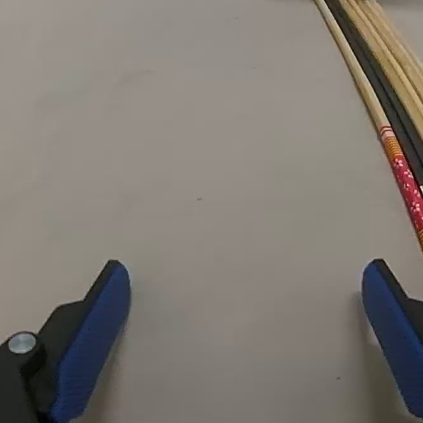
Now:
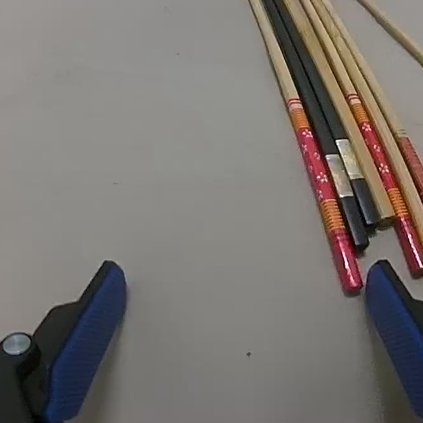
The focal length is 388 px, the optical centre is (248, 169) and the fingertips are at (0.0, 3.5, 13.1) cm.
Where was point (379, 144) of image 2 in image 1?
out of view
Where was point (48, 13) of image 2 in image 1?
[110, 9]
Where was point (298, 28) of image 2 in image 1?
[373, 52]
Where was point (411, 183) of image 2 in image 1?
out of view
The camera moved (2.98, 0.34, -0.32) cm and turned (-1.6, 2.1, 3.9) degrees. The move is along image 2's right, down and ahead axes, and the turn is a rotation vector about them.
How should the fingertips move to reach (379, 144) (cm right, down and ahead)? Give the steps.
Match in image 1: out of view, so can't triangulate
Estimated depth ≈ 15.2 cm
Right of the camera ≈ 5.4 cm
Down from the camera ≈ -1.1 cm
Offset = (right, down, depth) − fingertips = (5.4, -1.1, 15.2) − (0.0, 3.5, 13.1) = (5.4, -4.6, 2.1) cm
Is that point where the fingertips would close? no
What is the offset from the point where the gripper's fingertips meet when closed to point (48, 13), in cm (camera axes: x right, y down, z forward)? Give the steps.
Match in image 1: (110, 9)
Lens distortion: too large to triangulate
Estimated depth ≈ 22.0 cm
Right of the camera ≈ -13.4 cm
Down from the camera ≈ -10.5 cm
Offset = (right, down, depth) − fingertips = (-13.4, -10.5, 22.0) − (0.0, 3.5, 13.1) = (-13.4, -14.0, 8.9) cm
Is that point where the fingertips would close? no
